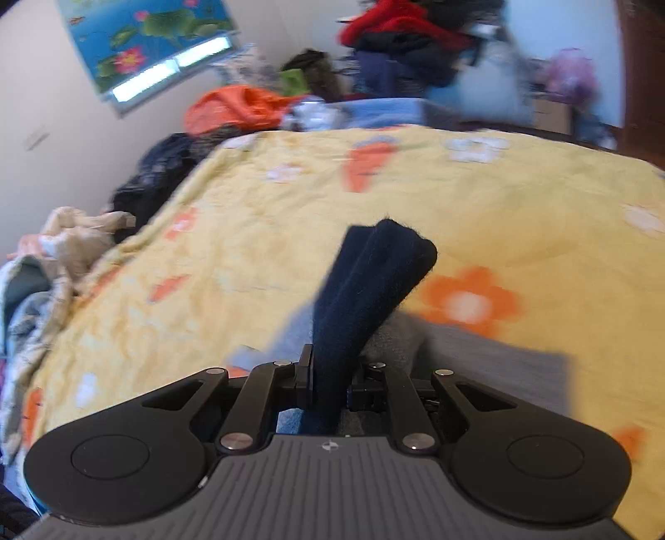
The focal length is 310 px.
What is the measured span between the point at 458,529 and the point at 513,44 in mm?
1894

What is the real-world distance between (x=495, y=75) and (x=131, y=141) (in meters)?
2.25

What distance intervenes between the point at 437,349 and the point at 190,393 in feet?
0.70

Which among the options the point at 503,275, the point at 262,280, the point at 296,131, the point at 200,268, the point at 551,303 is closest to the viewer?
the point at 551,303

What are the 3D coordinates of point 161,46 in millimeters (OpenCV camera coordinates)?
(-1201, -1670, 1510)

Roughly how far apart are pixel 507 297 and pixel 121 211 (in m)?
0.97

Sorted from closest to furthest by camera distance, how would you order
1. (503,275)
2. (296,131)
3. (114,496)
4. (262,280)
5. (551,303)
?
(114,496)
(551,303)
(503,275)
(262,280)
(296,131)

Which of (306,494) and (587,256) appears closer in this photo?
(306,494)

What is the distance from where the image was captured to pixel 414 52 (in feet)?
3.69

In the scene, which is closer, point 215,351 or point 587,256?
point 587,256

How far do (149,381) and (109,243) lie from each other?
603mm

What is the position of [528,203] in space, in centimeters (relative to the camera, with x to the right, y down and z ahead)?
(24.6, -9.2, 31.7)

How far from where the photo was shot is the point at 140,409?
0.198 ft

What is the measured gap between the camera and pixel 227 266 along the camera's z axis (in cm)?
44.2

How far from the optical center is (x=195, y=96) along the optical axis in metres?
1.87

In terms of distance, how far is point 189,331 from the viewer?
0.38 metres

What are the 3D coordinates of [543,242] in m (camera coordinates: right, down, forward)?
(0.233, -0.039, 0.277)

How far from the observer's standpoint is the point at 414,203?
1.290 feet

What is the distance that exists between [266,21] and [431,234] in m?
2.81

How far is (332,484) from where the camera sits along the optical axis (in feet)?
0.15

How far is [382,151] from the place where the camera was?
1.655ft

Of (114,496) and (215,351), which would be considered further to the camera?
(215,351)

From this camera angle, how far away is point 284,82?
2.03 m
